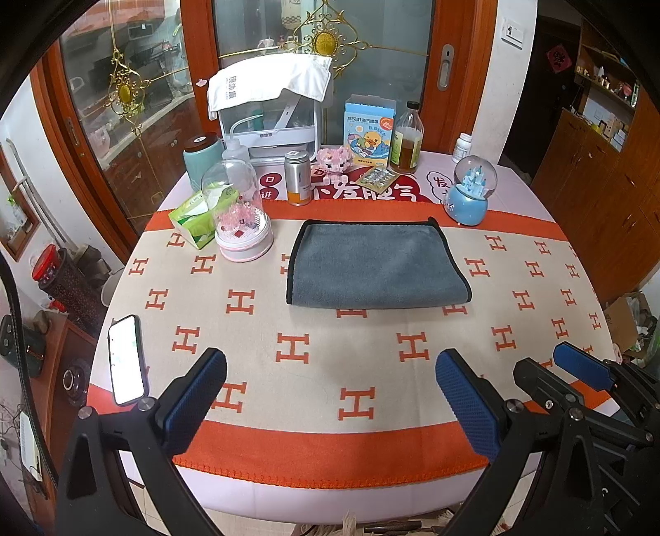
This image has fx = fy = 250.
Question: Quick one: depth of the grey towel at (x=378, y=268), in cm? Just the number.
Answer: 41.8

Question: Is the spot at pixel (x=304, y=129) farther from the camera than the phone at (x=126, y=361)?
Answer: Yes

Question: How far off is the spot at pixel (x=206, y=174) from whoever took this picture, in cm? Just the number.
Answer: 32.5

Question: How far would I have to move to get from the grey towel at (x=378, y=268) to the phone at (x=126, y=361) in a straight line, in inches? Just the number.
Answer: 18.2

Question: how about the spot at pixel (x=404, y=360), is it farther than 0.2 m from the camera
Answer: Yes

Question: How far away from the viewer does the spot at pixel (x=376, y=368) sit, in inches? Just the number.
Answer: 13.1

